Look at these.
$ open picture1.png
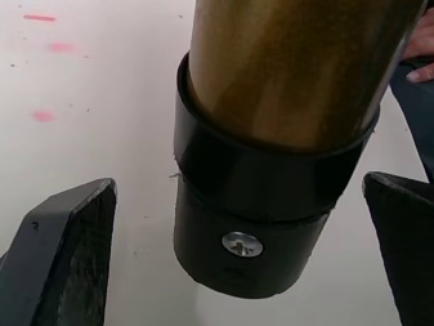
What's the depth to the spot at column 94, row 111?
0.150 m
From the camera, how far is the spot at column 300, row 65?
0.064 m
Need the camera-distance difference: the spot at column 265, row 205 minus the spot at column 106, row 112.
-0.072 m
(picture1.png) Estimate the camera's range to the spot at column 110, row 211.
0.090 m
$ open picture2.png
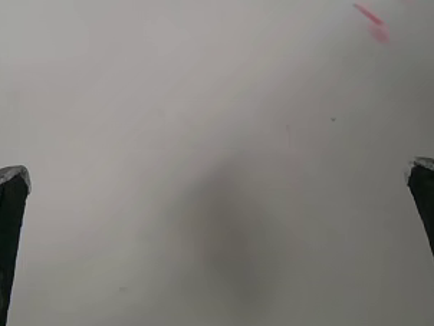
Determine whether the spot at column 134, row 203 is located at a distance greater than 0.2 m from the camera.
No
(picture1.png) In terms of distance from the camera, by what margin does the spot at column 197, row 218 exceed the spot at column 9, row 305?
0.027 m
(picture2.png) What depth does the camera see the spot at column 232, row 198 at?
0.160 m
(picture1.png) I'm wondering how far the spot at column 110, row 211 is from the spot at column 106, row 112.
0.067 m
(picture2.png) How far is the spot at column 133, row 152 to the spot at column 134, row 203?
0.017 m
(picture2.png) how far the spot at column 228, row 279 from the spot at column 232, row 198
0.024 m
